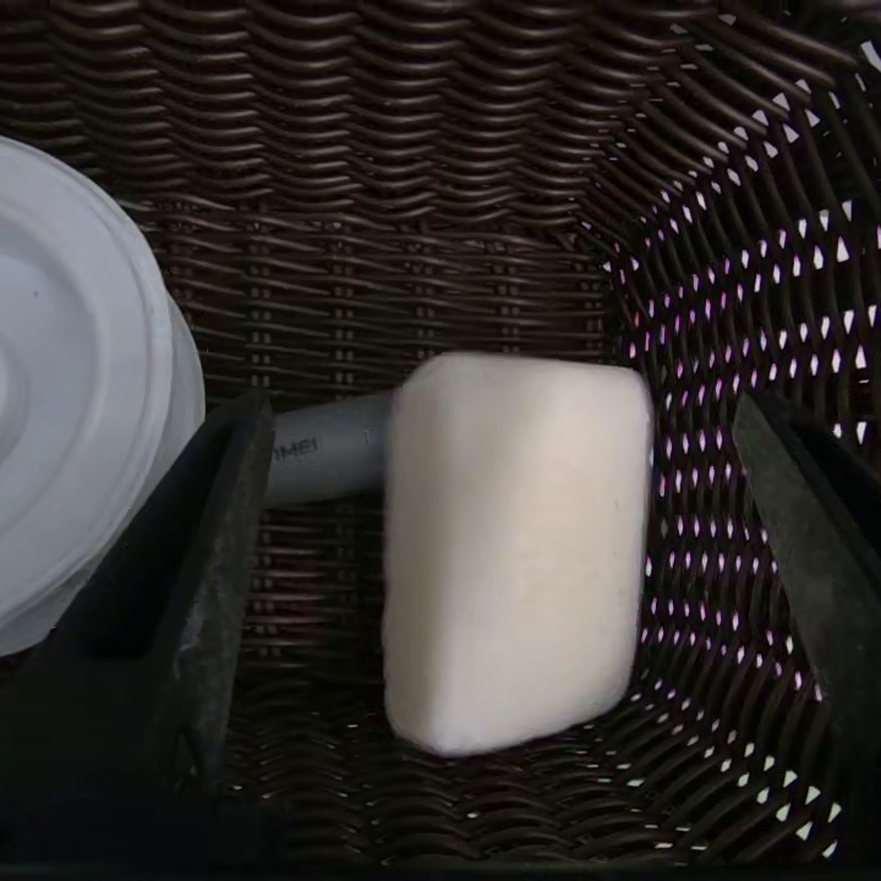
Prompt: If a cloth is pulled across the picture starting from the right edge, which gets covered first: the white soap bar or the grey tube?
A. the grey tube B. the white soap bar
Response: B.

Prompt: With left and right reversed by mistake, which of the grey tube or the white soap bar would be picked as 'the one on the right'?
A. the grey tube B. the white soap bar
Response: A.

